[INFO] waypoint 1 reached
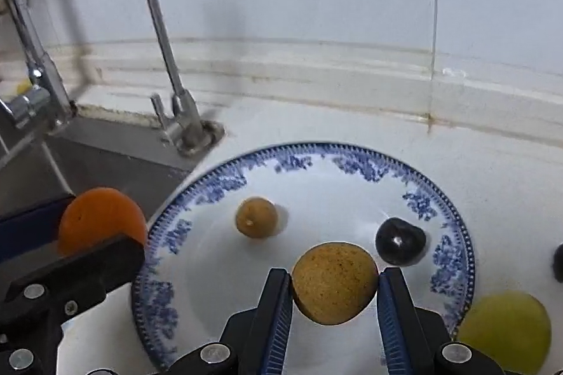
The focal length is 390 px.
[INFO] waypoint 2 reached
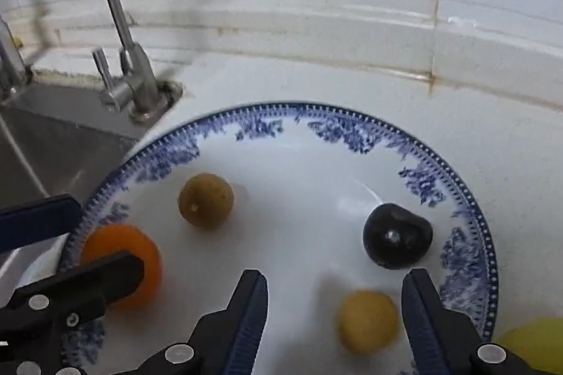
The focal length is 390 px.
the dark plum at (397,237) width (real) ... 2.9 cm.
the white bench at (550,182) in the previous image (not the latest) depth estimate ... 28.7 cm.
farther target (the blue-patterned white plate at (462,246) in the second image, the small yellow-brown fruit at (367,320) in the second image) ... The blue-patterned white plate.
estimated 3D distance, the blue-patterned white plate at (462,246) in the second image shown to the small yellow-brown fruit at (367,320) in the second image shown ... 6.2 cm.
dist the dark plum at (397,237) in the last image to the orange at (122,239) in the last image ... 12.2 cm.
